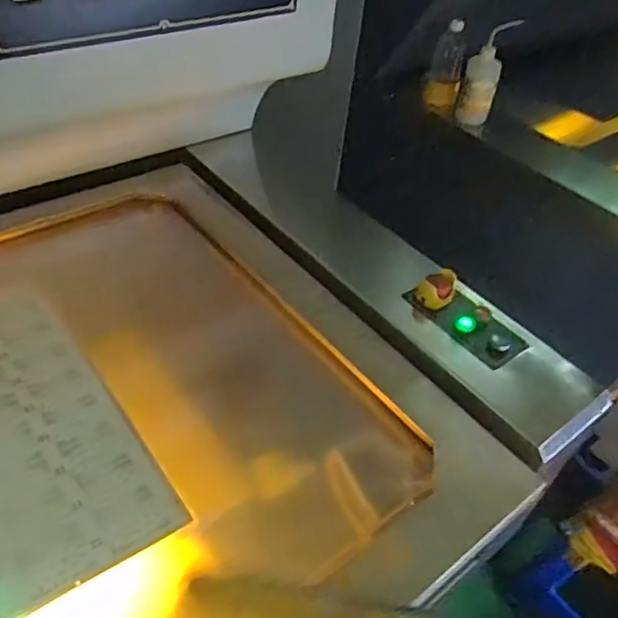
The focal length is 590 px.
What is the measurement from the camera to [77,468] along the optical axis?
69.2cm

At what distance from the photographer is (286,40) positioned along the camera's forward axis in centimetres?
107.9

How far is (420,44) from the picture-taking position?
1.46 m

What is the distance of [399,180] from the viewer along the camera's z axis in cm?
168.1

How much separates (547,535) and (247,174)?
3.768 ft

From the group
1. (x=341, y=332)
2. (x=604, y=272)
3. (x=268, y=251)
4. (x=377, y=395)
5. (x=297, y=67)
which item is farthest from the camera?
(x=604, y=272)

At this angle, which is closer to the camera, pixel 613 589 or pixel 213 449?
pixel 213 449

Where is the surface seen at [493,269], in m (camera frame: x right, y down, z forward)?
(0.503, -0.107, 1.620)

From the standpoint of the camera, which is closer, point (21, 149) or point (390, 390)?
point (390, 390)

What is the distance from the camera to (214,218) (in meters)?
1.07

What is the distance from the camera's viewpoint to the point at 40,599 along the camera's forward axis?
0.59 meters

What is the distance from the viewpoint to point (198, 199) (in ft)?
3.61

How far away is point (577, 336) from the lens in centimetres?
140.0

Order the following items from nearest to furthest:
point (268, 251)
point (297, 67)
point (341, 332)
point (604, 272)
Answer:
point (341, 332), point (268, 251), point (297, 67), point (604, 272)

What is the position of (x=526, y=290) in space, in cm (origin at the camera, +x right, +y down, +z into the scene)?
(55.1, -4.7, 150.2)

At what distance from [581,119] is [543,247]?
0.53 meters

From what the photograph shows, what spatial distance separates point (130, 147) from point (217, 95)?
0.19 meters

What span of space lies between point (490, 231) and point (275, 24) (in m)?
0.81

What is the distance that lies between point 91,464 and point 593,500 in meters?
1.15

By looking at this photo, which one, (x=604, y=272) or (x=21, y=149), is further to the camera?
(x=604, y=272)

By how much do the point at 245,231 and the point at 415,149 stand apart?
750mm

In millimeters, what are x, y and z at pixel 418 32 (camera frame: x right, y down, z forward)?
(269, -678, 1455)

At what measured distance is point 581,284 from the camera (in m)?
1.37
